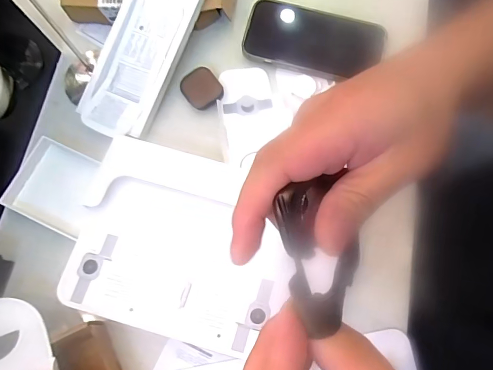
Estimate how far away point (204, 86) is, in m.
0.401
